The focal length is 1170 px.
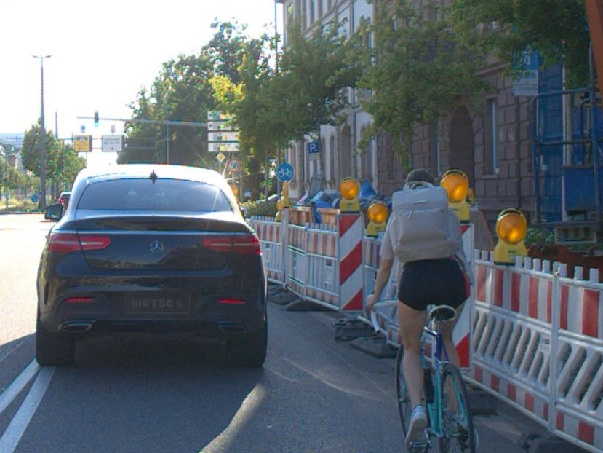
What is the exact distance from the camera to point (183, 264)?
30.4 feet

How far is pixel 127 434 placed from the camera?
7.43 meters

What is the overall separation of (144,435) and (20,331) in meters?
5.49

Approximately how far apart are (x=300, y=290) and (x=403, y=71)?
962 centimetres

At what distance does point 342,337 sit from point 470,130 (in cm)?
2357

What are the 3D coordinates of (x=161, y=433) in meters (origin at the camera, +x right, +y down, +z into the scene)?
(-0.88, 1.25, 7.42)

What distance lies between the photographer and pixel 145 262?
9173 millimetres

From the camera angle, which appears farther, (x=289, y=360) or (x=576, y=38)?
(x=576, y=38)

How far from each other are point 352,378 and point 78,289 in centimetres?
243

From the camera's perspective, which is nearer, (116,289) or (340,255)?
(116,289)

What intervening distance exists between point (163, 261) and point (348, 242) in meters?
4.36

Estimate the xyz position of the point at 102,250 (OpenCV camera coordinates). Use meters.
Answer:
(-1.57, 0.18, 9.19)

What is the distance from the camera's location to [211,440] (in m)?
7.24

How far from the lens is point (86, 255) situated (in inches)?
361

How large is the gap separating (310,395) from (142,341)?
59.0 inches

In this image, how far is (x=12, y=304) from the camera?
15.8 metres

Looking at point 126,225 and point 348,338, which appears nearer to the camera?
point 126,225

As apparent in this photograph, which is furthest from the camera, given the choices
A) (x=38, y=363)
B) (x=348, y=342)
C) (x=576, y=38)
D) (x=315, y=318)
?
(x=576, y=38)

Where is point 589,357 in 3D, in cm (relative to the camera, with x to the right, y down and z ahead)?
(165, 72, 700)

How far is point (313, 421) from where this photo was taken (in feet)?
26.3

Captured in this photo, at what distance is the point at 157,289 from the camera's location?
9149mm

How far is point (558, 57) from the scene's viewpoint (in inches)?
681

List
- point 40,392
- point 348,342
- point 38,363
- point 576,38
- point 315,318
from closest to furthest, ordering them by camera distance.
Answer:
point 40,392 < point 38,363 < point 348,342 < point 315,318 < point 576,38
